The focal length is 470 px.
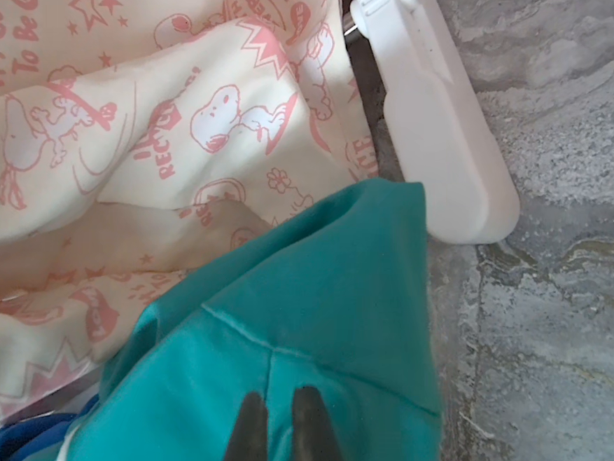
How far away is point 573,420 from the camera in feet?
0.738

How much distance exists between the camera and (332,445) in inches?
3.28

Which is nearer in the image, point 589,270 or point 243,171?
point 589,270

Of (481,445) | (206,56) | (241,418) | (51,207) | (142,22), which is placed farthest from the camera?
(142,22)

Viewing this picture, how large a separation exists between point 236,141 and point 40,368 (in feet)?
0.428

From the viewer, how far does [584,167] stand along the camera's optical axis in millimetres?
214

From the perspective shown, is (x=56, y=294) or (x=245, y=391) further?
(x=56, y=294)

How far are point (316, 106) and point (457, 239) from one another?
98mm

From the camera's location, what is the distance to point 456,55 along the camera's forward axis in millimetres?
235

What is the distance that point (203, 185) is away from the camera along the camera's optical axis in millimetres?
259

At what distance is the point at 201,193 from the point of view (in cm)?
26.2

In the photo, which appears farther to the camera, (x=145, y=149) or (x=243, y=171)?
(x=243, y=171)

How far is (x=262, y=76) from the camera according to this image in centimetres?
24.0

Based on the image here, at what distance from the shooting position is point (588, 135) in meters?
0.212

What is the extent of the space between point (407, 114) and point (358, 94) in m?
0.050

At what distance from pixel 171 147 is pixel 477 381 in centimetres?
18.9

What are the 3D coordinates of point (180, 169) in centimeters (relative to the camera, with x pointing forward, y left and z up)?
(24.7, 6.8, 3.2)

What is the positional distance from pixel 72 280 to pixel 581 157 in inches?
9.68

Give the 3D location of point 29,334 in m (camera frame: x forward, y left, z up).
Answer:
(0.179, 0.104, -0.035)

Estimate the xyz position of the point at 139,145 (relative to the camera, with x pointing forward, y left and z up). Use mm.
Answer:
(236, 87, 42)

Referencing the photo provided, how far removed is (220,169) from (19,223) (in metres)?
0.101

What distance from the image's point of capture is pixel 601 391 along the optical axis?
0.712ft

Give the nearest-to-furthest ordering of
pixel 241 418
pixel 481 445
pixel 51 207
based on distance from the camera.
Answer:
pixel 241 418
pixel 51 207
pixel 481 445
